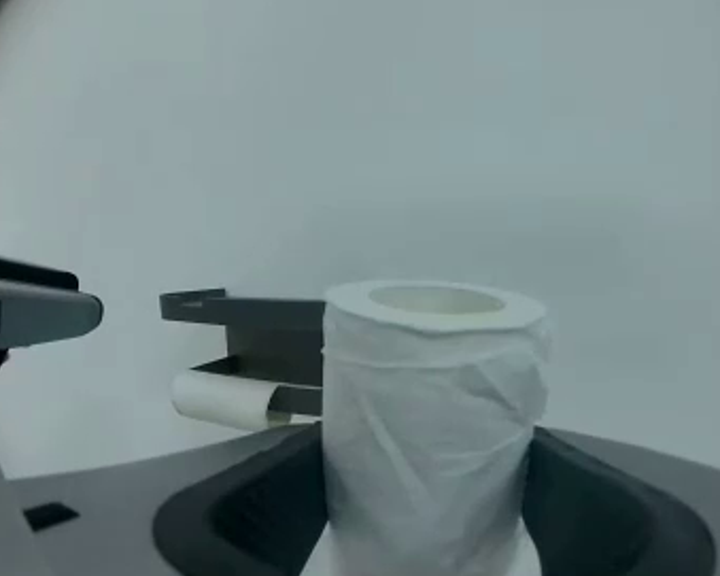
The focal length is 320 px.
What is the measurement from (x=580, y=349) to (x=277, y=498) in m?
0.273

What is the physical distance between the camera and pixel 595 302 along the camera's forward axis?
0.765 feet

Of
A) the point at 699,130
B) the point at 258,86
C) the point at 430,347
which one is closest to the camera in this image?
the point at 430,347

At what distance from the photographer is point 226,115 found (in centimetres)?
34.8

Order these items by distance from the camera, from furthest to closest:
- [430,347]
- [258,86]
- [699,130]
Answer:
[258,86]
[699,130]
[430,347]

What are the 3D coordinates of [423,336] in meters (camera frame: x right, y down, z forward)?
(0.013, 0.010, 0.066)

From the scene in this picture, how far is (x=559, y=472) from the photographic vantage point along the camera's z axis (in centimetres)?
6.3

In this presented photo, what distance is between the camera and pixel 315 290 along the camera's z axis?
318 millimetres

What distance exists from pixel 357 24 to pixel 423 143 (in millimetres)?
169

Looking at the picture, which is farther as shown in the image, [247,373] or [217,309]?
[247,373]

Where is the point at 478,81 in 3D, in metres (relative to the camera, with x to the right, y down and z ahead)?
(0.105, -0.198, 0.255)

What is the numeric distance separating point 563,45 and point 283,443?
0.384 metres

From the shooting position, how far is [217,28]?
1.174 feet

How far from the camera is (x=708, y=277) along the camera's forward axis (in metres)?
0.193

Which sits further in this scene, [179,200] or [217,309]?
[179,200]

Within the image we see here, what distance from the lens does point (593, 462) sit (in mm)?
55

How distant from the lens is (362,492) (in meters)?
0.081

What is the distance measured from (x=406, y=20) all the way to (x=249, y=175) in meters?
0.236

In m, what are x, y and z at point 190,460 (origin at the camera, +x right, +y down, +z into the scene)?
(-0.040, 0.039, 0.068)

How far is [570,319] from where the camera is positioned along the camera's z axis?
241 millimetres

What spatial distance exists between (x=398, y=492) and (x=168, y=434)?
448mm

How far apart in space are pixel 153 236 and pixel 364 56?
12.97 inches

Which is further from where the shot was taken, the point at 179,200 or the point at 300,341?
the point at 179,200
